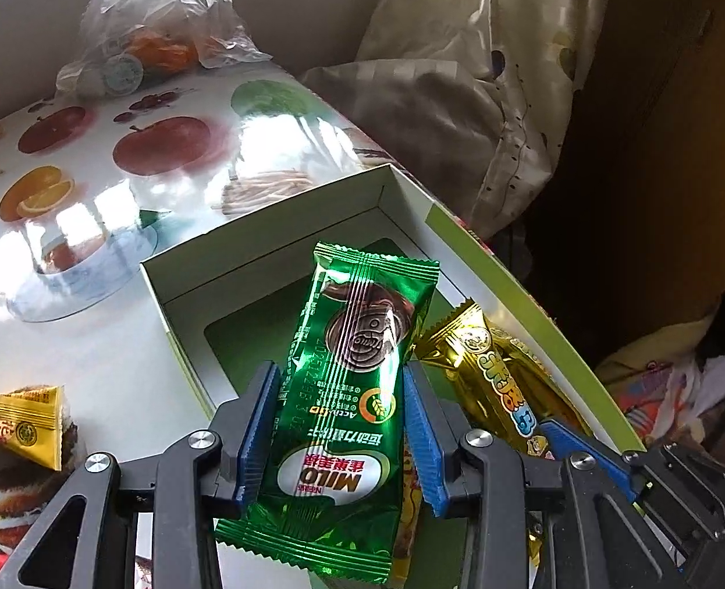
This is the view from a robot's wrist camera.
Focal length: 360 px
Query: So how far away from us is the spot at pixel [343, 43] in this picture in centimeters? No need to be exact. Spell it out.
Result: fifty centimetres
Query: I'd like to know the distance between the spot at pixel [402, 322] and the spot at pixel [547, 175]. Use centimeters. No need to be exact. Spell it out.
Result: forty-eight centimetres
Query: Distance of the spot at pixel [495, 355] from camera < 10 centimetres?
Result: no
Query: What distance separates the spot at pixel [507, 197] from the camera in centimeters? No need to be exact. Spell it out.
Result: forty-nine centimetres
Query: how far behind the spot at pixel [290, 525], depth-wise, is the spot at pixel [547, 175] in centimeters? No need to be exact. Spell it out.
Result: thirty-nine centimetres
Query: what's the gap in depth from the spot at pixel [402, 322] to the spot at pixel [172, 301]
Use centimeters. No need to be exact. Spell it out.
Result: three centimetres
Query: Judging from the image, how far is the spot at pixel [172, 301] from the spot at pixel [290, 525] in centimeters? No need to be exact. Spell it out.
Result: twelve centimetres
